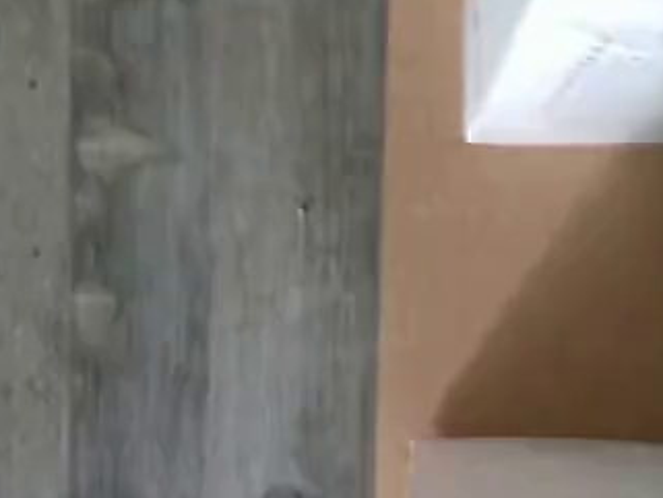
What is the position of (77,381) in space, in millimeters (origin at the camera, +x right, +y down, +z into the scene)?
(-75, 39, 368)

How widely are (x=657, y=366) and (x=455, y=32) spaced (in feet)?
0.302

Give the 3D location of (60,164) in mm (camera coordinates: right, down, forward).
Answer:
(-79, -25, 370)

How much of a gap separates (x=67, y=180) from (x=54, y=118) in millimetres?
18

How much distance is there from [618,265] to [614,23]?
0.483 ft

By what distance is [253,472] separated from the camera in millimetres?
366

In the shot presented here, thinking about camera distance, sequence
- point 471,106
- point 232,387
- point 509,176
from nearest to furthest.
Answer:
point 471,106 < point 509,176 < point 232,387

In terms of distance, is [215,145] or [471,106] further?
[215,145]

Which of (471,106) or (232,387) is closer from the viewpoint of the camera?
(471,106)

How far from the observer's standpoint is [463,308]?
29.4 cm

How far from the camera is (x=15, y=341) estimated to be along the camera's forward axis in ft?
1.209

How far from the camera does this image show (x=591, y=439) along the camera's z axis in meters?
0.292

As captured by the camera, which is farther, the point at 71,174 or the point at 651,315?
the point at 71,174

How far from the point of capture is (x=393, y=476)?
0.967 feet

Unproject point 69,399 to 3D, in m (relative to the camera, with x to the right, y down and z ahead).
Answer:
(-0.077, 0.044, 0.368)

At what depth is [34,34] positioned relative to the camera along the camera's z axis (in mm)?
371

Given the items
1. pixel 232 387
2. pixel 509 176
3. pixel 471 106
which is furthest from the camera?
pixel 232 387

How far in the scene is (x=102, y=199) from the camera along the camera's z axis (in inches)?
14.54

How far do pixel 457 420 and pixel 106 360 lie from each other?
0.122 meters

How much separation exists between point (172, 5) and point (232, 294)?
0.283 feet

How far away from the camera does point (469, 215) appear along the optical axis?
295 mm

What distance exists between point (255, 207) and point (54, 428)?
8.8 cm

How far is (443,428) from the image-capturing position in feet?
0.964
